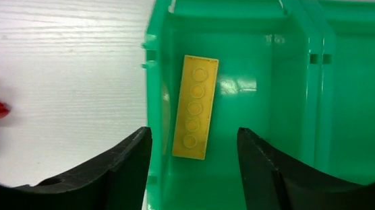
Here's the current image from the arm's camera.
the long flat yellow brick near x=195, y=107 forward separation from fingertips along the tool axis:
7.0 cm.
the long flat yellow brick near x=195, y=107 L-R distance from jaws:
0.2 cm right.
